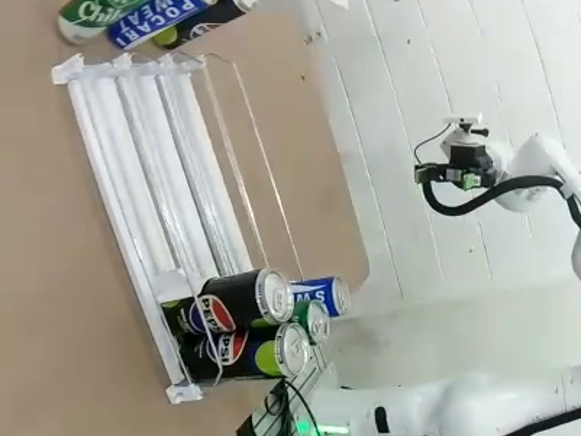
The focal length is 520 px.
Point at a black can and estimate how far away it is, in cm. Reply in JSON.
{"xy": [233, 302], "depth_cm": 49.5}
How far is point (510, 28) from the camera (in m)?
1.664
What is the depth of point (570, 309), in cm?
194.7
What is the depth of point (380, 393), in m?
1.076
